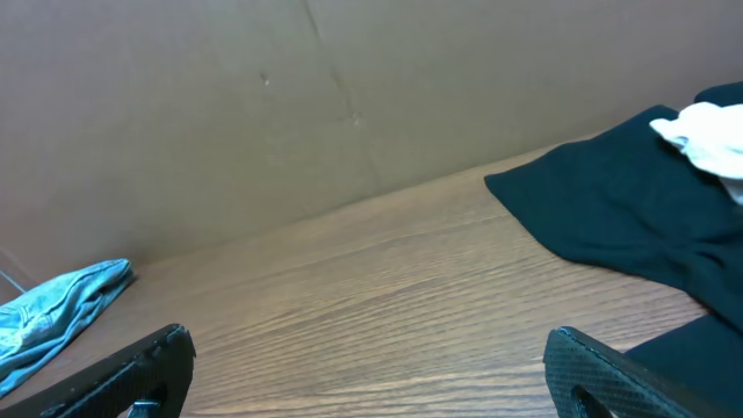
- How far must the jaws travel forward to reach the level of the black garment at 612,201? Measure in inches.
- 11.5 inches
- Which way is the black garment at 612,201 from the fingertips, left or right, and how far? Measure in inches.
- right by 10.1 inches
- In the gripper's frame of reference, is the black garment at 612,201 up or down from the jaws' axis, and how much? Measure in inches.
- down by 3.4 inches
